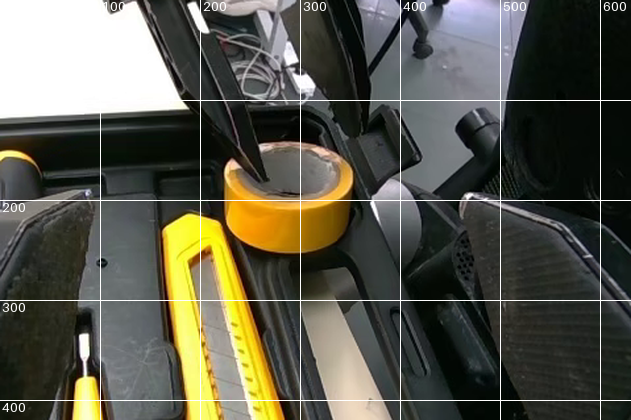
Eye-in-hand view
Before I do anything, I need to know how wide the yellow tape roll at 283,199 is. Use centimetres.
About 4.9 centimeters
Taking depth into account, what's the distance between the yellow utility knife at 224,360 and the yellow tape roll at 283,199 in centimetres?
About 6.3 centimeters
